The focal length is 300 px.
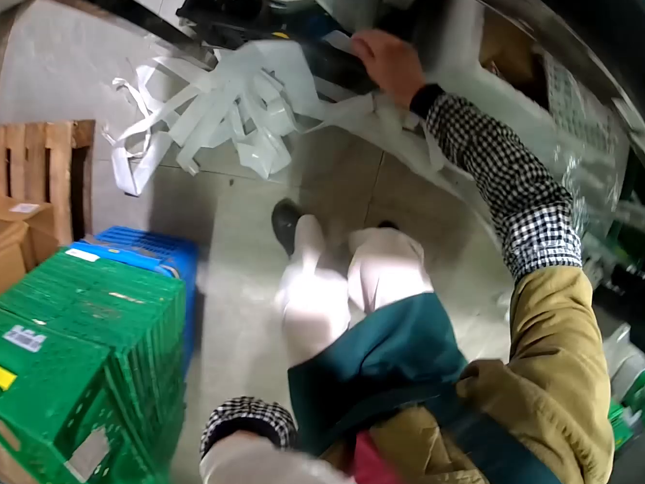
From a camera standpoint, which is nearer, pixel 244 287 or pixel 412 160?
pixel 412 160

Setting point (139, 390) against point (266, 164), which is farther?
point (266, 164)

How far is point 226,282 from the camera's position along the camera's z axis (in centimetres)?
100.6

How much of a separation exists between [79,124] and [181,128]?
1.219 ft

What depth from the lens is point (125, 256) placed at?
653mm

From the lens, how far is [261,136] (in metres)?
0.750

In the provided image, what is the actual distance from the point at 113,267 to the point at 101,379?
0.343m

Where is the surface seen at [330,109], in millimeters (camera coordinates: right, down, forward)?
(25, -356, 750)

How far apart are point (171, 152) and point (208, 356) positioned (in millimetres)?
833

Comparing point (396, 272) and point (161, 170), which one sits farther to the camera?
point (161, 170)

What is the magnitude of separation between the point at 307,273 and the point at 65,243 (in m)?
0.870

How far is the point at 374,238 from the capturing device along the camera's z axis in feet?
1.900

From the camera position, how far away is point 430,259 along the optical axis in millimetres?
1070

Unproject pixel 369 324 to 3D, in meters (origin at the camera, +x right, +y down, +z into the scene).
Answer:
(0.079, 0.137, 0.484)

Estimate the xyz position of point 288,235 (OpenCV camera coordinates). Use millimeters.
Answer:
(-105, -19, 914)

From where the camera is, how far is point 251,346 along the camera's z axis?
1.126m

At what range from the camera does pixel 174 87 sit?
2.416 ft

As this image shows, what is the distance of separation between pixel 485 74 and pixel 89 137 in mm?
1096

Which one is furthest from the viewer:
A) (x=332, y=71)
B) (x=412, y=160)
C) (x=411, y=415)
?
(x=412, y=160)

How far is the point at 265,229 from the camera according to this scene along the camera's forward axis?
0.937m

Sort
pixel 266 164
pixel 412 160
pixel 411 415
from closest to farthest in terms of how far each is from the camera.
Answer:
pixel 411 415 → pixel 266 164 → pixel 412 160

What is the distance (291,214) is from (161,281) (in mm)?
431

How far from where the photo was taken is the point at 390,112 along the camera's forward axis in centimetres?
82.6
